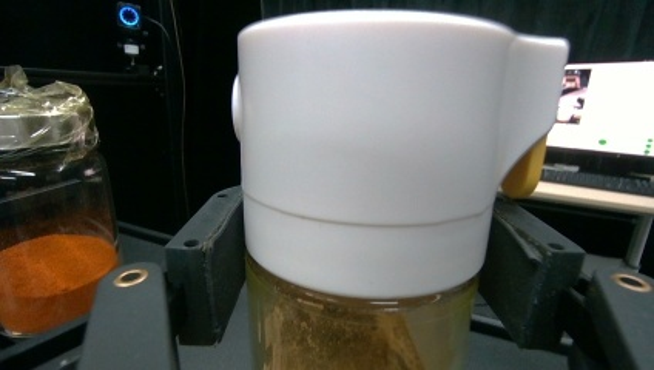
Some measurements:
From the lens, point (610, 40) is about 1.785 meters away.
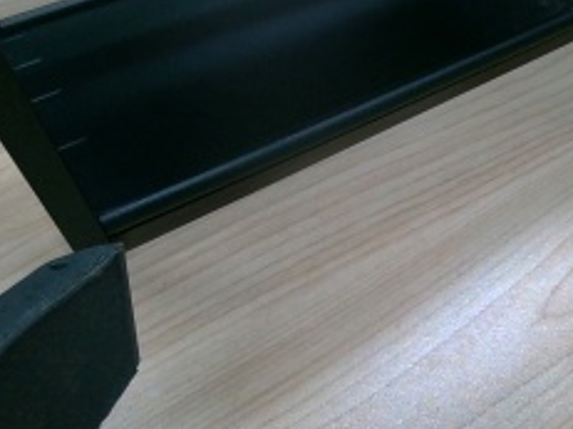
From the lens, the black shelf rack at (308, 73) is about 0.289 meters away.
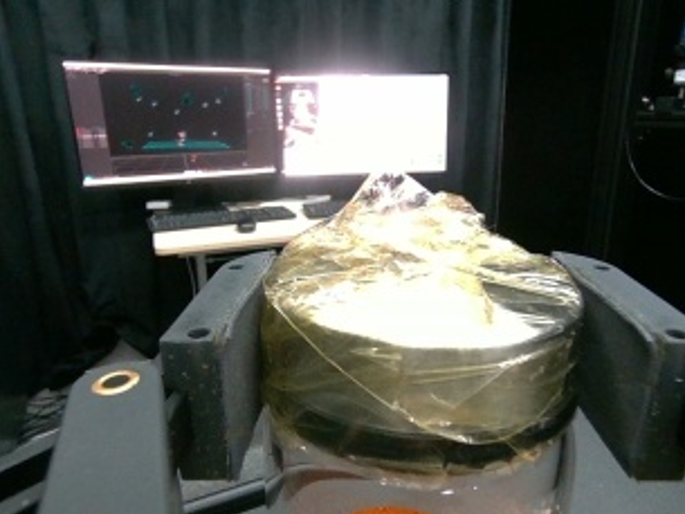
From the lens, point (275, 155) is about 1.698 meters away.
